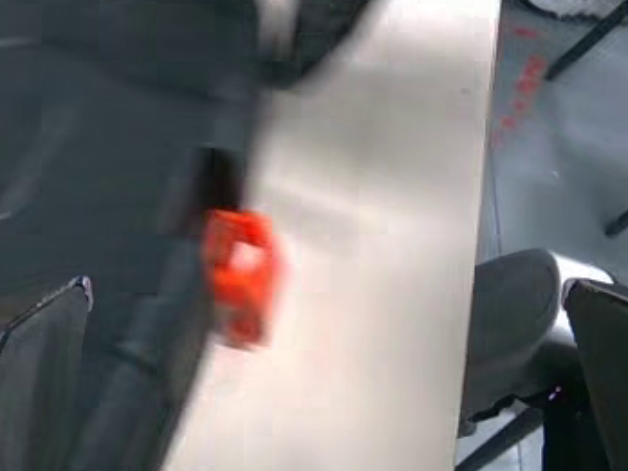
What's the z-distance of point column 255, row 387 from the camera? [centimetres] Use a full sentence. From the lens, point column 255, row 387 is about 22.2cm away.
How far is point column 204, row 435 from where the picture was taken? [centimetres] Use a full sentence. Relative to the camera, point column 204, row 435 sits at a depth of 20.9cm.
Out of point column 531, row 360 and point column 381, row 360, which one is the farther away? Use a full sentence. Ranking point column 531, row 360 and point column 381, row 360 by depth, the farther comes out as point column 531, row 360.
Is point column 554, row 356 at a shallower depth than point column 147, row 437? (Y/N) N
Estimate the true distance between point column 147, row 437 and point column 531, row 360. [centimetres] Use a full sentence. Taking depth into account, point column 147, row 437 and point column 531, row 360 are 24.4cm apart.
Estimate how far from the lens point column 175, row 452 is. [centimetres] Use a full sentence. The distance between the lens and point column 175, row 452 is 20.5cm.
